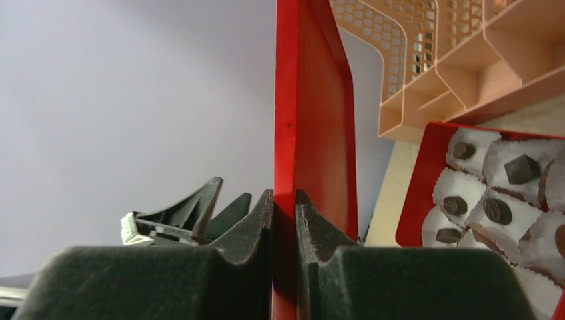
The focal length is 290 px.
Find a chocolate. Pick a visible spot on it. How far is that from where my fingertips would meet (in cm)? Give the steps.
Where the fingertips would meet: pixel (284, 194), depth ~ 15.0 cm
Chocolate: pixel (522, 168), depth ~ 31.6 cm
Forward = object depth - fingertip depth = 31.6 - 15.0 = 16.6 cm
Right of the fingertips ~ 26.1 cm
Down from the fingertips ~ -1.1 cm
Total distance = sqrt(forward**2 + right**2 + down**2) = sqrt(16.6**2 + 26.1**2 + (-1.1)**2) = 31.0 cm
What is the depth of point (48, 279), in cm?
3.3
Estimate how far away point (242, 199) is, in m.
0.450
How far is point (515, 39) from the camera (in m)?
0.311
